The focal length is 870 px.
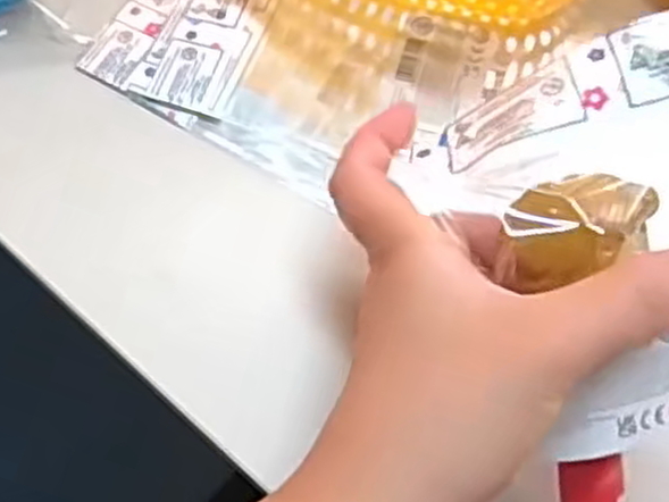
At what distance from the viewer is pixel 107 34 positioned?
386 millimetres

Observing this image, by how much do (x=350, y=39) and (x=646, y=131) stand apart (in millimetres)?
133

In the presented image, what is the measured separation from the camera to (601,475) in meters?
0.283

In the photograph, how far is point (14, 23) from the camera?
385 mm

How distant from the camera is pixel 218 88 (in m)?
0.374

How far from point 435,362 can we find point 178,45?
214 mm

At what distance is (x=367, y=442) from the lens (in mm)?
234

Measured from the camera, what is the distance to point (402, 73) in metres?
0.384

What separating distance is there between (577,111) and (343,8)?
0.520 ft

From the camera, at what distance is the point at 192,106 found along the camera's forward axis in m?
0.371

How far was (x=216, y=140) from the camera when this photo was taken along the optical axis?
0.367m

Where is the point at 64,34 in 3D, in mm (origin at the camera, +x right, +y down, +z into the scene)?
(-125, -100, 385)

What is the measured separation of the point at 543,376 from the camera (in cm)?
23.1

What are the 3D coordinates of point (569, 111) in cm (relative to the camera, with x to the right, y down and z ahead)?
(7.0, -4.3, 27.8)

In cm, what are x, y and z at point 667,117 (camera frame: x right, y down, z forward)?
(13.8, -5.7, 39.2)
